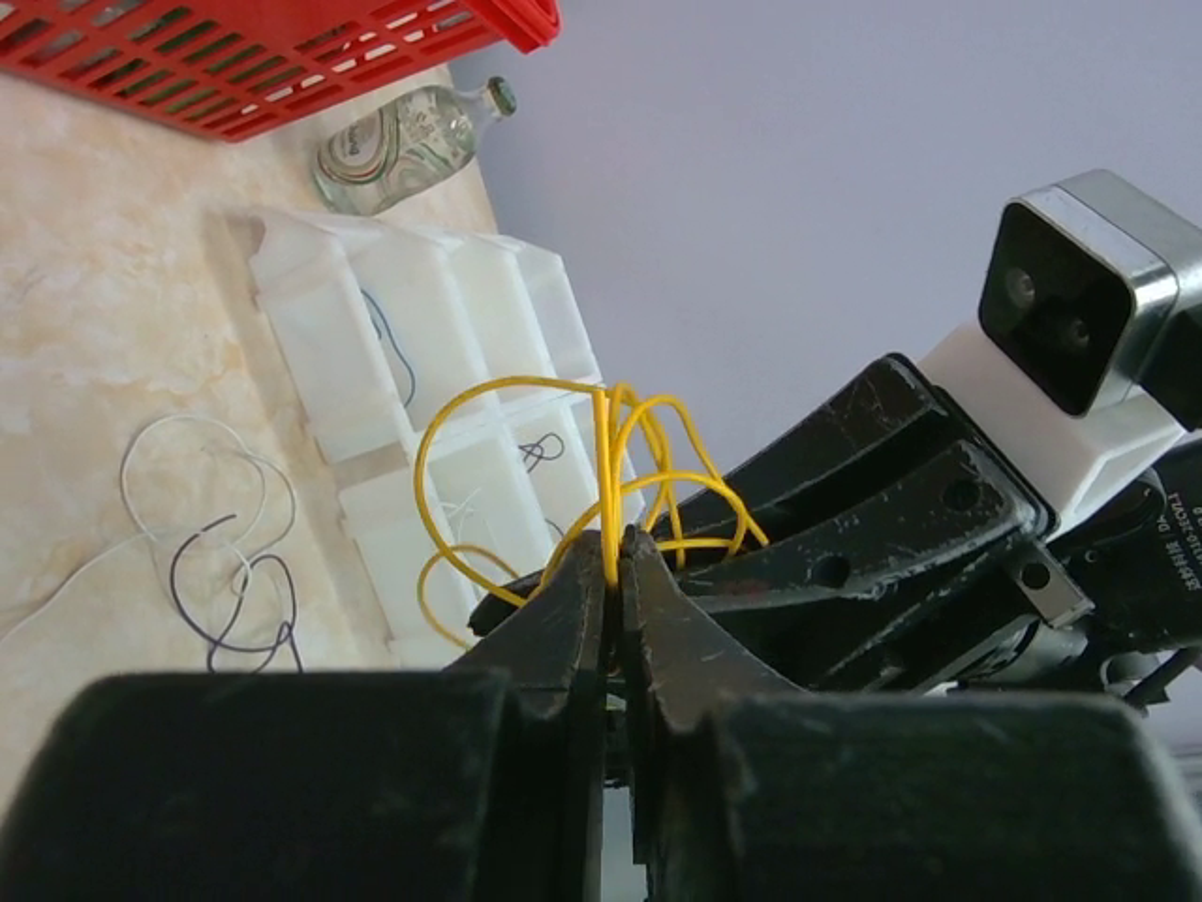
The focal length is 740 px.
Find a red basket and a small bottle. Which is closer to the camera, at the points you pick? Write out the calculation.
Red basket: at (228, 70), depth ≈ 40.3 cm
Small bottle: at (419, 139), depth ≈ 53.3 cm
Comparison: 40.3 < 53.3
Closer to the camera: red basket
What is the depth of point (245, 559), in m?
0.422
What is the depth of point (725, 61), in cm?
81.1
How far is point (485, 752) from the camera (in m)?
0.040
